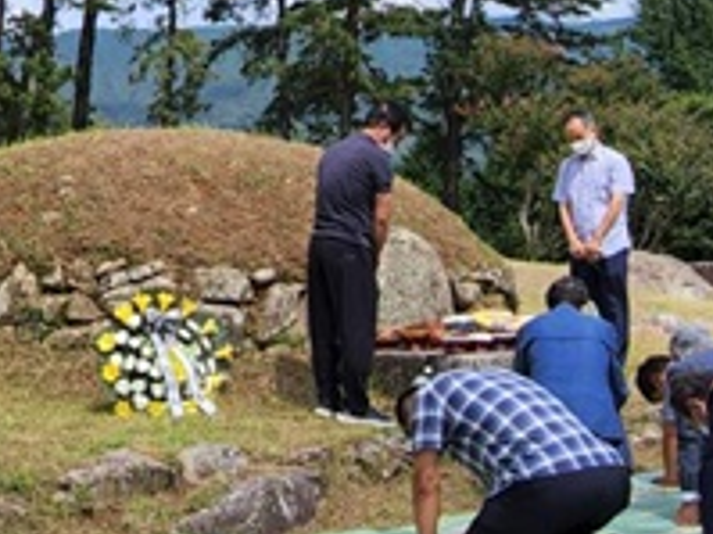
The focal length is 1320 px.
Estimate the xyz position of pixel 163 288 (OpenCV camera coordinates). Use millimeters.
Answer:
(-1541, 175, 10497)

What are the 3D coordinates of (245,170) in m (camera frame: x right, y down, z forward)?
(-1.00, -0.87, 11.92)

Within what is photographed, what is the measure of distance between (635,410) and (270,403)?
127 inches

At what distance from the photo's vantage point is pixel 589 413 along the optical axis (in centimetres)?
685

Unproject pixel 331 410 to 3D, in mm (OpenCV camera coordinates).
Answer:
(-176, 1001, 9161)

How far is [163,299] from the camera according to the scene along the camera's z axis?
9.65 metres

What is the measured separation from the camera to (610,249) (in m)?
9.32

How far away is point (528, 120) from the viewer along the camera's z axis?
3087 cm

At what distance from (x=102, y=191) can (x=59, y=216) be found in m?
0.45

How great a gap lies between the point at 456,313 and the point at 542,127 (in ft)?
64.2

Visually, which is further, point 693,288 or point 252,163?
point 693,288

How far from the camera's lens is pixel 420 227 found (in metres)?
12.4

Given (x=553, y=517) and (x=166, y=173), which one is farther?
(x=166, y=173)

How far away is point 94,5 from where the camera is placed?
94.3ft

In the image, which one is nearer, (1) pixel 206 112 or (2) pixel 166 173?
(2) pixel 166 173

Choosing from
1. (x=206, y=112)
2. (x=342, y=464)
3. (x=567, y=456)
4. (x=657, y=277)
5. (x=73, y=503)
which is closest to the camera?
(x=567, y=456)

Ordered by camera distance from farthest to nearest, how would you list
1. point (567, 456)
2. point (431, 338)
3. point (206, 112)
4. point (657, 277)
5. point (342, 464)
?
point (206, 112)
point (657, 277)
point (431, 338)
point (342, 464)
point (567, 456)

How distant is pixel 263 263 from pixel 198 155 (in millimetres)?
1628

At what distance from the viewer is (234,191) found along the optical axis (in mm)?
11610

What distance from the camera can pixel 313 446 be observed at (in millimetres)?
8149

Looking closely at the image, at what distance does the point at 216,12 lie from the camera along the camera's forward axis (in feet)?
113

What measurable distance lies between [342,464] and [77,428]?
5.77 feet

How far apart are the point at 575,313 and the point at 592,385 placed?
438mm
